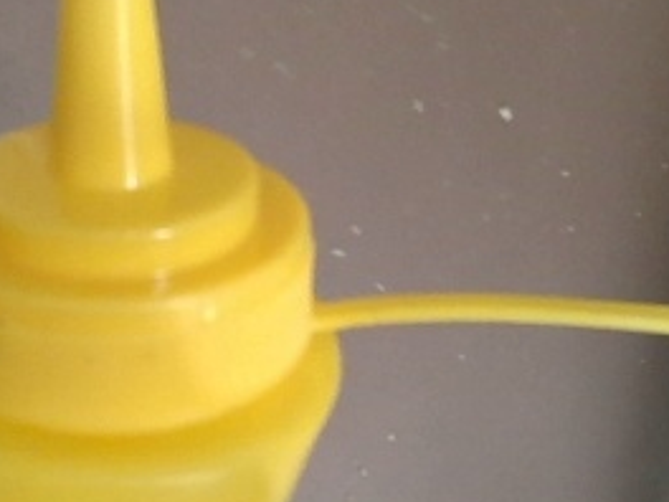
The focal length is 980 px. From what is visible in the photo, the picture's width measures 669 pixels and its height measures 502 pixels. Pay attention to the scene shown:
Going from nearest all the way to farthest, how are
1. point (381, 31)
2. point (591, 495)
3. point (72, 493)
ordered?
point (72, 493) < point (381, 31) < point (591, 495)

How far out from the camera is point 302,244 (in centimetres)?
8.8

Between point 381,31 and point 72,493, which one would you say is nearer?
point 72,493

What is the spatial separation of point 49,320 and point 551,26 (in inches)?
12.20

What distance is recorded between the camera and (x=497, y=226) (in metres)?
0.404

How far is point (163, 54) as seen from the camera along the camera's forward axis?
0.828ft

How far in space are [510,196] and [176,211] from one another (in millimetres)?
330

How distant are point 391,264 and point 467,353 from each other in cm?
9.3

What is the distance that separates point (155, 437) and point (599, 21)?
1.076 feet

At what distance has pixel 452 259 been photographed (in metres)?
0.396

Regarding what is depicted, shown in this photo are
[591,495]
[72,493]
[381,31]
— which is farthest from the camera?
[591,495]

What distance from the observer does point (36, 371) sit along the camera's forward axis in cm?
7.6

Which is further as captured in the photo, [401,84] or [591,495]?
[591,495]

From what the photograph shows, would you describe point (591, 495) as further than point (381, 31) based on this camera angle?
Yes

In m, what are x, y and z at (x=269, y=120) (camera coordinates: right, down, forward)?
(-0.020, -0.038, 0.290)

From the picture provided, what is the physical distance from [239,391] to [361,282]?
282mm

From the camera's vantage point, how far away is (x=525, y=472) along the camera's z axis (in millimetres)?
569

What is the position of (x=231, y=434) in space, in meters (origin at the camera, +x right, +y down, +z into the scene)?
(-0.009, 0.016, 0.083)

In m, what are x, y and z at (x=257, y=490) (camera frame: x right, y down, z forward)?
(-0.007, 0.021, 0.087)

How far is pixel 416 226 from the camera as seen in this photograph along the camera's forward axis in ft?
1.207

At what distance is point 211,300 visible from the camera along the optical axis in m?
0.078

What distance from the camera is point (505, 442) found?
528mm

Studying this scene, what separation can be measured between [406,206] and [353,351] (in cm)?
6.4
